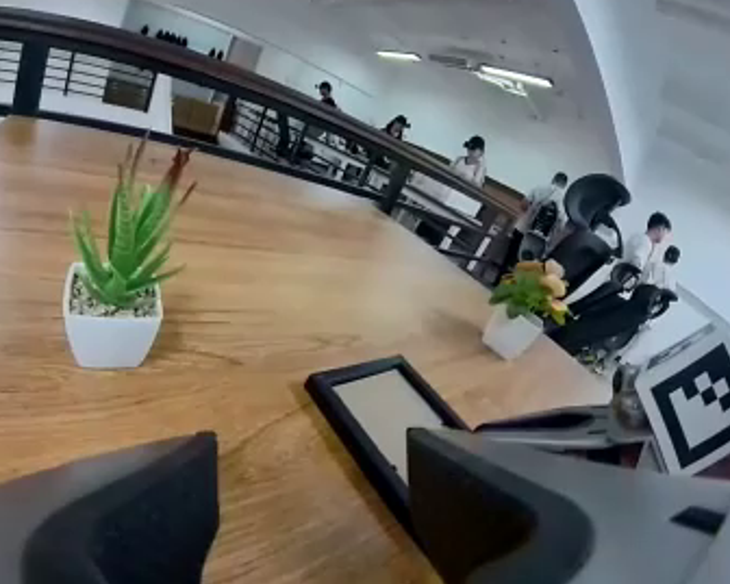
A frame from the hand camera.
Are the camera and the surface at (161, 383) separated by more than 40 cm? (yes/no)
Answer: no
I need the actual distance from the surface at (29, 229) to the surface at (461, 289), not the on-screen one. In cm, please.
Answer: 68.2
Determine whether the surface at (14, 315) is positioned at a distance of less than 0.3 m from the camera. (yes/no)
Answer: yes
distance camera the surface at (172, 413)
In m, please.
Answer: 0.158
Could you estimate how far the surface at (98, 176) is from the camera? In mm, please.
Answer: 336
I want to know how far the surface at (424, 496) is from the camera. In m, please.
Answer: 0.084
